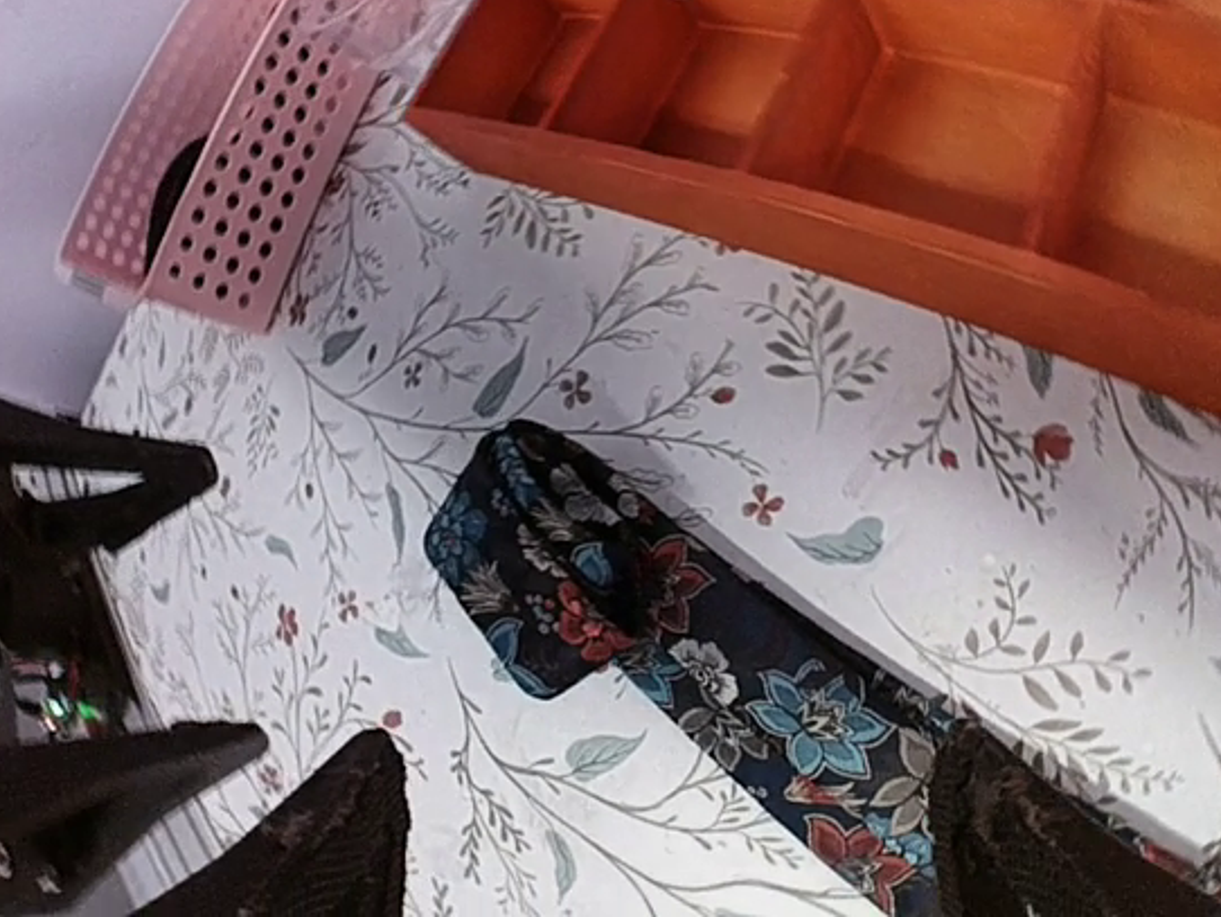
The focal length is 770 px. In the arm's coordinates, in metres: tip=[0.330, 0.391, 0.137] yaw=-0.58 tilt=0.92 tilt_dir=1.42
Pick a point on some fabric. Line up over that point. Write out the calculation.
Fabric: at (575, 577)
Where the gripper would land: (874, 699)
Offset right in the picture ≈ -0.075 m
Offset up in the picture ≈ 0.037 m
Picture right, in the arm's axes = (cos(yaw), sin(yaw)) = (cos(-0.58), sin(-0.58)) = (0.836, -0.548)
Picture up, in the arm's axes = (-sin(yaw), cos(yaw)) = (0.548, 0.836)
Move = offset right * picture right + offset up * picture up = -0.075 * (0.836, -0.548) + 0.037 * (0.548, 0.836) = (-0.042, 0.072) m
Target = tip + move = (0.330, 0.391) + (-0.042, 0.072) = (0.288, 0.463) m
Length of the move = sqrt((-0.042)^2 + 0.072^2) = 0.083 m
Lined up before moving (within 0.02 m)? 0.083 >= 0.02, so no
